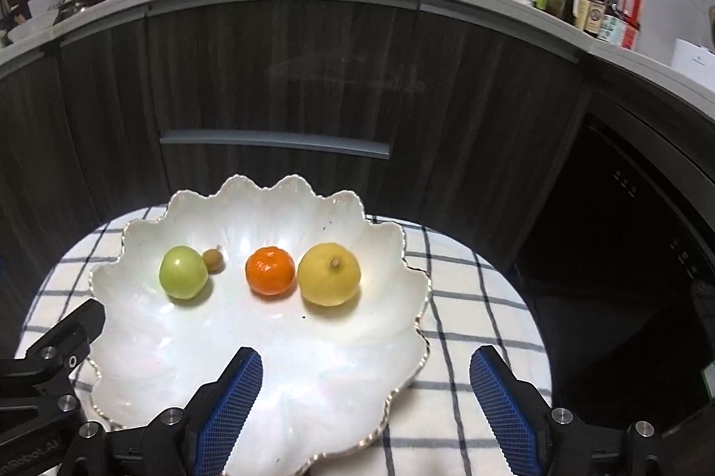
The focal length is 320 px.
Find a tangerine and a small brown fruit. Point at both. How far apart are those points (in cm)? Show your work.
Tangerine: at (270, 270), depth ≈ 27.2 cm
Small brown fruit: at (214, 260), depth ≈ 28.3 cm
Difference across the image ≈ 6.2 cm
Depth difference = 28.3 - 27.2 = 1.1 cm
Total distance = √(difference across the image² + depth difference²) = √(6.2² + 1.1²) = 6.3 cm
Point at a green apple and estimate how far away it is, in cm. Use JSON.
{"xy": [184, 272], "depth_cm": 24.9}
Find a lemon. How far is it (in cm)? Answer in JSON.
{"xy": [329, 274], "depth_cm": 25.1}
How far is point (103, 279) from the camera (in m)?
0.211
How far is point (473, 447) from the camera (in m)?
0.219
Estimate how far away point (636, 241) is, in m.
0.392
